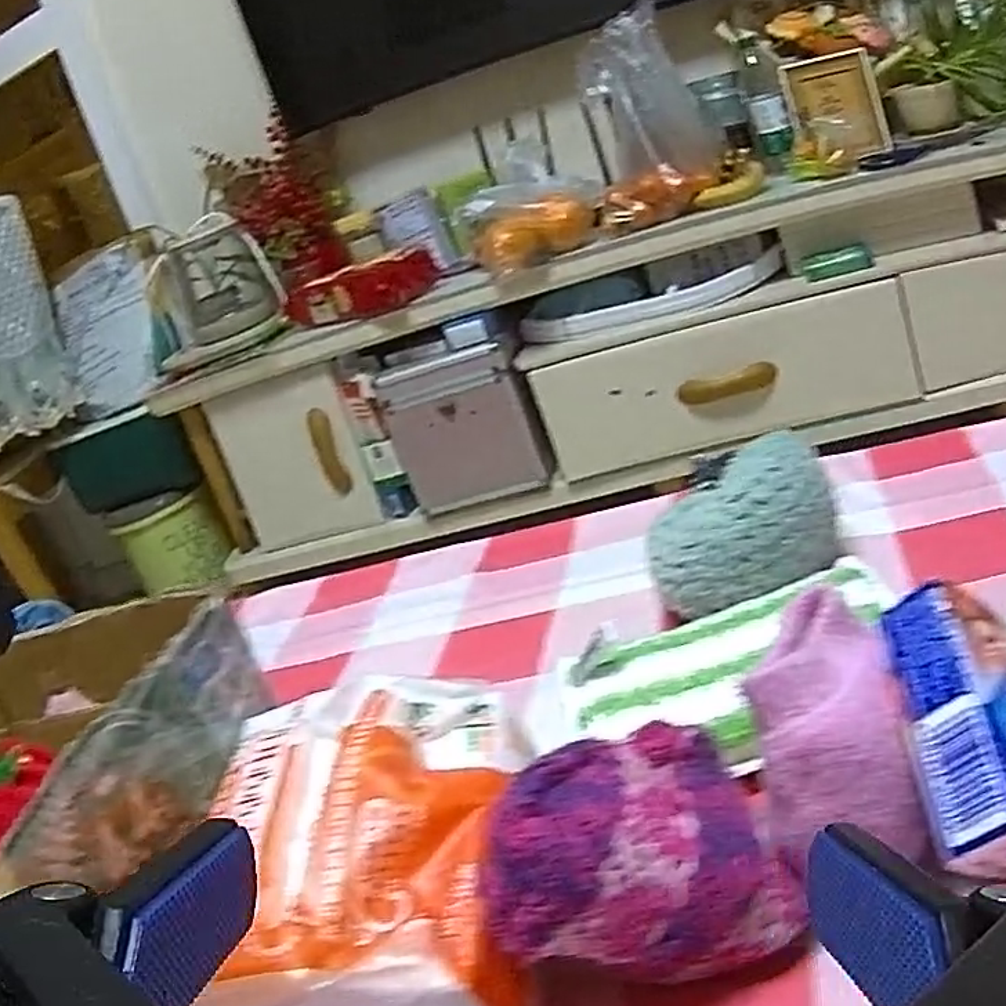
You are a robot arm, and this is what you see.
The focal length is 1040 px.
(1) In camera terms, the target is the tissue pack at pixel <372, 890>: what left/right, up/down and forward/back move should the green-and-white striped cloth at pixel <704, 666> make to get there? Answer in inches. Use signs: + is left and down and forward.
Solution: (4, 2, -4)
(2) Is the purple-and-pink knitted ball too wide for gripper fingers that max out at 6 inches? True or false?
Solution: False.
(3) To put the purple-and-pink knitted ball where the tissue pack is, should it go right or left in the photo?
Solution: left
